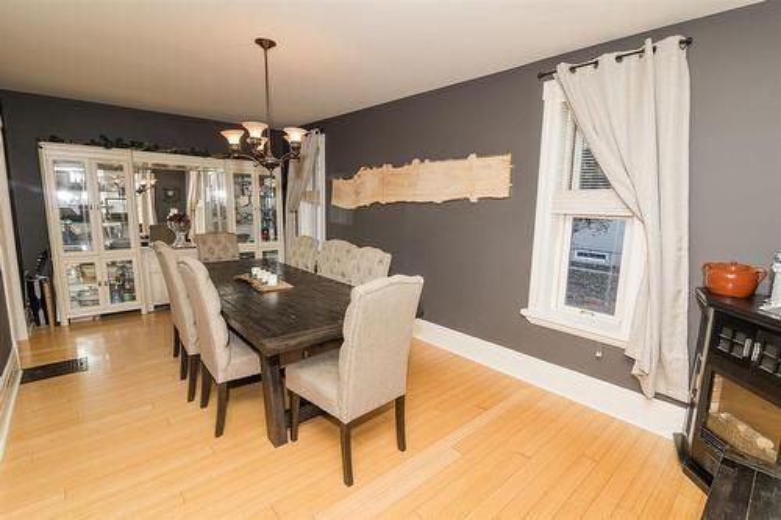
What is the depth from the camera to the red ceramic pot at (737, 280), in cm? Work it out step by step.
Opposite edges: (701, 268), (765, 275)
True size across the line of sight ≈ 31.3 cm
Apparent size = √((765 − 701)² + (275 − 268)²) = 64 px
Focal length ≈ 360 px
Distance = focal length × true size / apparent size = 360 × 31.3 / 64 = 176.1 cm
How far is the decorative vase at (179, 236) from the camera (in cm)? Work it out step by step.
Opposite edges: (178, 222), (178, 248)
True size across the line of sight ≈ 33.4 cm
Apparent size = 248 − 222 = 26 px
Distance = focal length × true size / apparent size = 360 × 33.4 / 26 = 462.5 cm
